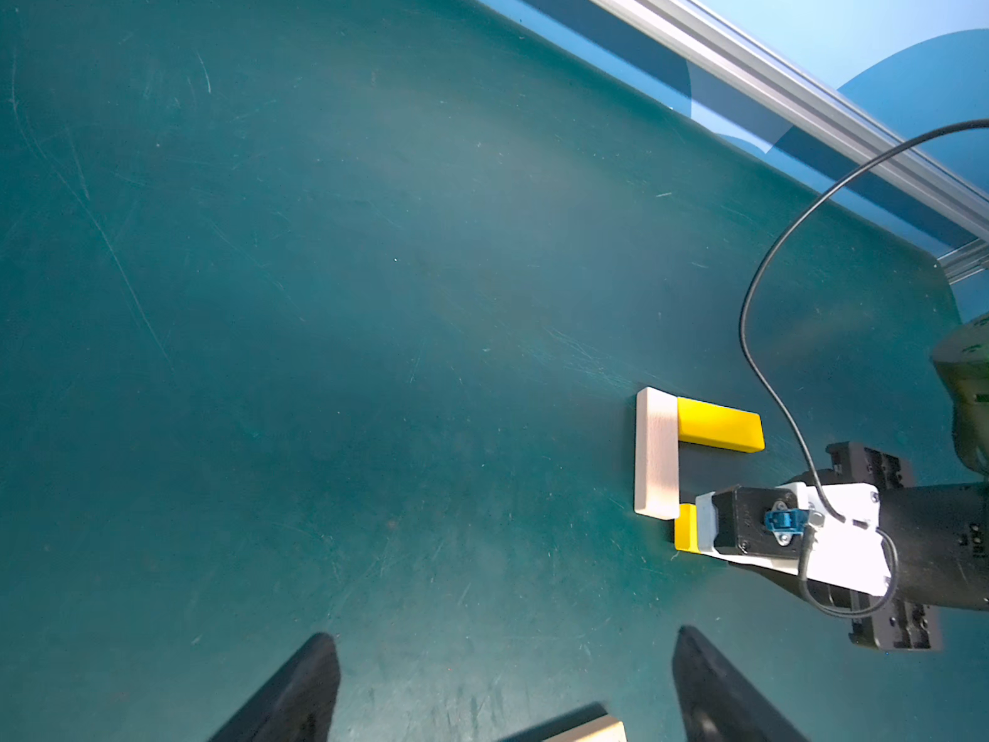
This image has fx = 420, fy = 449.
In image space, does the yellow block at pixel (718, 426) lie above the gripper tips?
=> yes
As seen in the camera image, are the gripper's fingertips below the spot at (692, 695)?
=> no
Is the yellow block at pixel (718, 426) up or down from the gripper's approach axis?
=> down
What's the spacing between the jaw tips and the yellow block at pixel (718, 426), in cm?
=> 27.8 cm
